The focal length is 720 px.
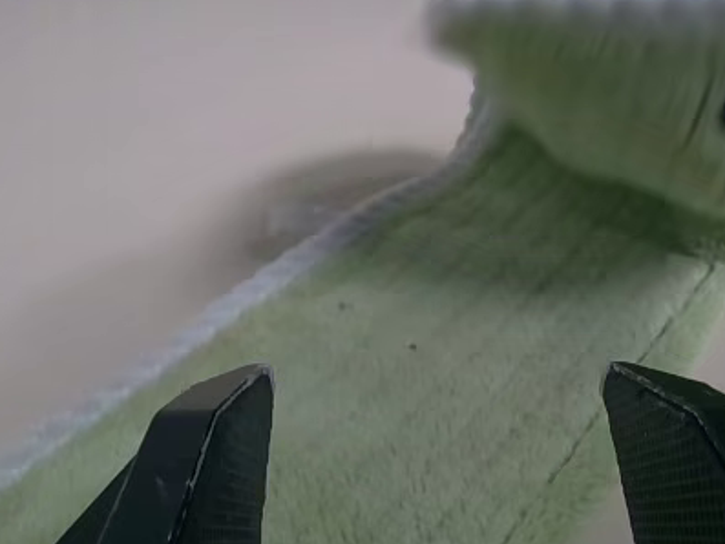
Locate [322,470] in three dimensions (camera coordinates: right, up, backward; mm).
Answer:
(-9, -47, -167)

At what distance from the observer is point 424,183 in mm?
261

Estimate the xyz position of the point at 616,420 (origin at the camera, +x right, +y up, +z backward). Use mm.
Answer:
(37, -22, -103)

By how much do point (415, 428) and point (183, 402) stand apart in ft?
0.345

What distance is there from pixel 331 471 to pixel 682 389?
10.0 cm

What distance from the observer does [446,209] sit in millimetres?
253

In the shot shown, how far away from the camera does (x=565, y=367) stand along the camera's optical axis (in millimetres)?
195

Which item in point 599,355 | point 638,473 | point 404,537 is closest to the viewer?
point 638,473

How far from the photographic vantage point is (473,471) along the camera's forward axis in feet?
0.552

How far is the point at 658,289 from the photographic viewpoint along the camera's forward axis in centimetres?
22.5

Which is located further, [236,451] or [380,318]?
[380,318]

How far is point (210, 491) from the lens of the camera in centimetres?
7.0

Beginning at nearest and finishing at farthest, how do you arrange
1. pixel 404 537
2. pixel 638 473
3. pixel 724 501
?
pixel 724 501 < pixel 638 473 < pixel 404 537

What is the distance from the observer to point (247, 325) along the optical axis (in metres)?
0.202

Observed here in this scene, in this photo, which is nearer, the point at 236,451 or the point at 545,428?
the point at 236,451

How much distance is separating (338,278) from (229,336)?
39 mm

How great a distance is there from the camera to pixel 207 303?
0.697ft

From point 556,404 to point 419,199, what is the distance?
0.096 m

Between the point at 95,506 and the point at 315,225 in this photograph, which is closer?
the point at 95,506

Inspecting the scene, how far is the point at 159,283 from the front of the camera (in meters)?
0.220

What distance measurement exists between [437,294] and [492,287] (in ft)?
0.059

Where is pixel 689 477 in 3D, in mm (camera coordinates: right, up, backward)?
(35, -22, -76)
